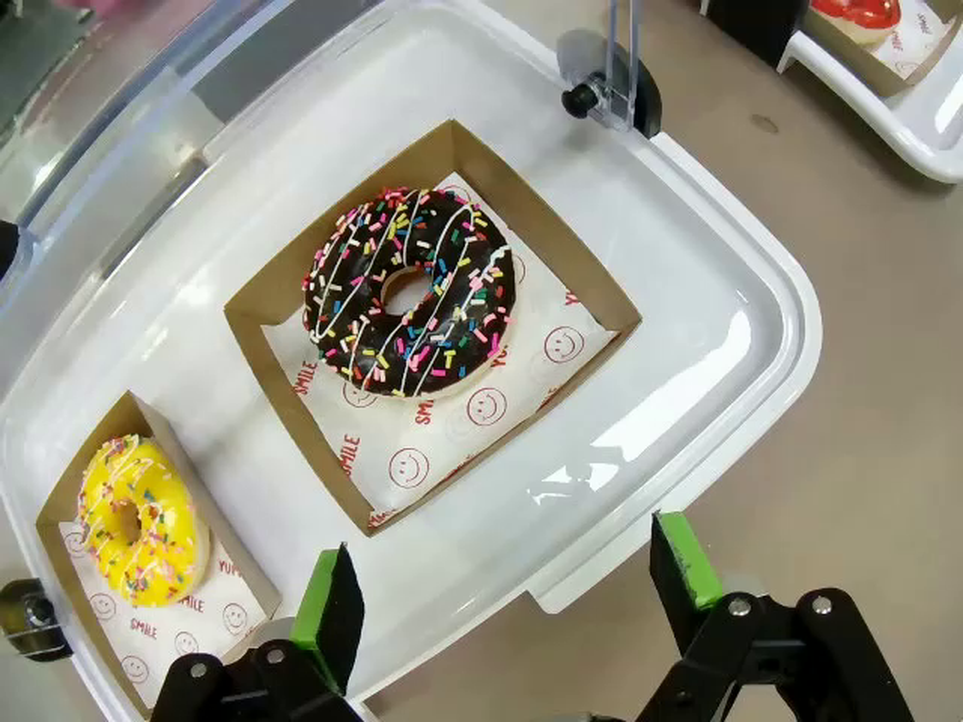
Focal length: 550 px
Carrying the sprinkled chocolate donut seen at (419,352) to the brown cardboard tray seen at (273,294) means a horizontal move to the left in the frame.
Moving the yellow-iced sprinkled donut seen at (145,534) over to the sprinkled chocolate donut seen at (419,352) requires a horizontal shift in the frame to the right.
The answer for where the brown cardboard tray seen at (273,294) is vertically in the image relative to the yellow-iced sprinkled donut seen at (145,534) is up.
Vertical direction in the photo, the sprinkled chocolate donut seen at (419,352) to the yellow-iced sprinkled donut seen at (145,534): down.
